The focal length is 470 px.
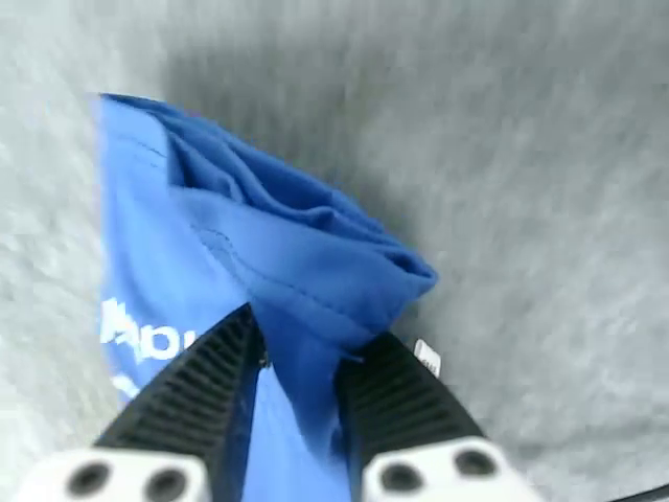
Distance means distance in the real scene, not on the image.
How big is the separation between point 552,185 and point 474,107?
0.034 metres

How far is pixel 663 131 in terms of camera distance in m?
0.132

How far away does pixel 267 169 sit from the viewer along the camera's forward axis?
137 millimetres

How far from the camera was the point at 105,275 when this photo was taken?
216 millimetres

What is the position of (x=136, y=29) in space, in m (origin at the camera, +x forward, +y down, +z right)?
(0.175, -0.079, -0.070)

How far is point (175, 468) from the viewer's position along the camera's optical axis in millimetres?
74

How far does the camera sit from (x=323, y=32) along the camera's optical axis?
15.3cm

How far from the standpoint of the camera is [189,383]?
0.096 metres

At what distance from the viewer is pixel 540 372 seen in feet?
0.559

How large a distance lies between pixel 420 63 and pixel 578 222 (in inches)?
2.73

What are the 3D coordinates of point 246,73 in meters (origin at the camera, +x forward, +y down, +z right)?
(0.168, -0.060, -0.029)

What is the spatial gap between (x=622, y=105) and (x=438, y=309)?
0.086 metres

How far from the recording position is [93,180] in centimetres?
19.8

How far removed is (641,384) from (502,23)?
0.409 ft

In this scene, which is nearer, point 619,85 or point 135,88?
point 619,85

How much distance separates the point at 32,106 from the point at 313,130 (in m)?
0.118

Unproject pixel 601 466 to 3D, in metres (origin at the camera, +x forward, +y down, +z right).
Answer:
(0.175, 0.082, 0.100)

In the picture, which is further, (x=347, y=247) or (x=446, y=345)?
(x=446, y=345)

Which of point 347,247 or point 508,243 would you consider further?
point 508,243

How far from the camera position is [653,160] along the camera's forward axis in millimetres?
135

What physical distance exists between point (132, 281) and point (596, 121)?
0.523ft
